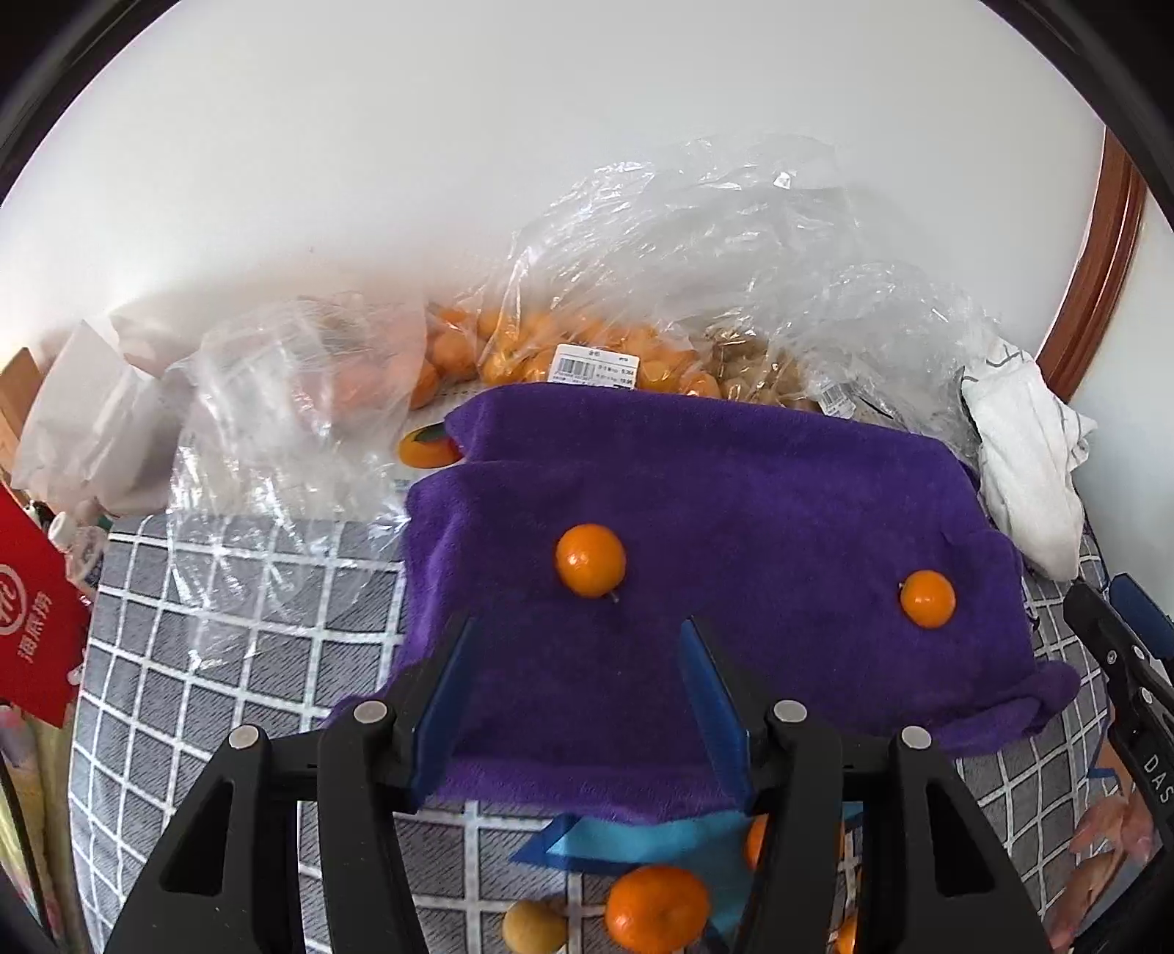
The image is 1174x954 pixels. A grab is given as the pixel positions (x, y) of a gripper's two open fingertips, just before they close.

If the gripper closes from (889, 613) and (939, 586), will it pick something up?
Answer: Yes

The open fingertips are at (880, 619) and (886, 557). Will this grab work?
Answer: No

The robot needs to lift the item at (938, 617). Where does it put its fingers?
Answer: [[878, 606], [959, 618]]

